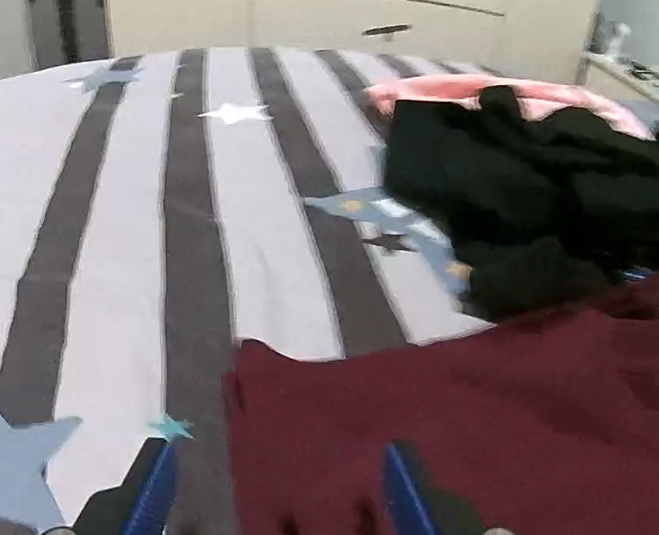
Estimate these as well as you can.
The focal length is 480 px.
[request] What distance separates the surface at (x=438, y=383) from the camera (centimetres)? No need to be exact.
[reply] ~22 centimetres
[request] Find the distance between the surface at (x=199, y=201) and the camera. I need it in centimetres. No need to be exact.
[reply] ~36 centimetres
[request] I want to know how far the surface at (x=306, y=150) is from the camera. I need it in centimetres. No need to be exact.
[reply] ~44 centimetres
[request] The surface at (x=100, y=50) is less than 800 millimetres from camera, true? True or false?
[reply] false
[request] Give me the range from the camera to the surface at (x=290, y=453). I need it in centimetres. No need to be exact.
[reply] ~19 centimetres
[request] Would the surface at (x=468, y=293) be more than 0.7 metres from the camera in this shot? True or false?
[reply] false
